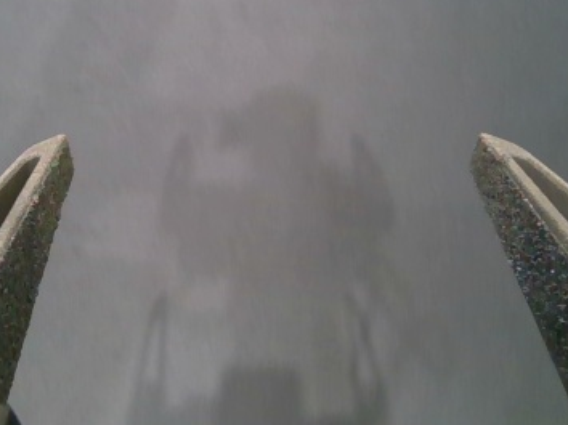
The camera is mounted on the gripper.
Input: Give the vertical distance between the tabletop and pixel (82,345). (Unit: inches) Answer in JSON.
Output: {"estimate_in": 0.0}
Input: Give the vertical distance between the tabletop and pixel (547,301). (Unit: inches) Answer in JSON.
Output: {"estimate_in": 7.5}
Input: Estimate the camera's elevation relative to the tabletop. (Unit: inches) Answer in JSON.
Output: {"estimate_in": 11.4}
